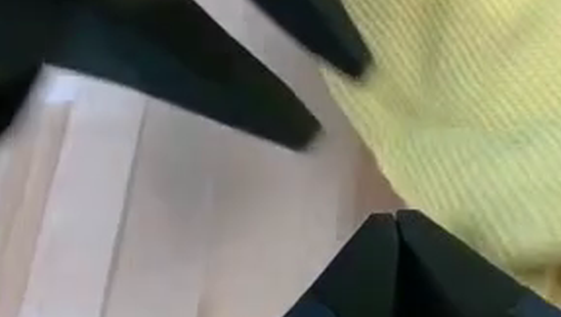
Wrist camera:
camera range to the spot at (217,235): 20.7 centimetres
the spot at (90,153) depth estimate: 25.6 centimetres
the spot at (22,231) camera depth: 26.3 centimetres
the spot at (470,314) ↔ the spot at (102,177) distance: 20.1 centimetres
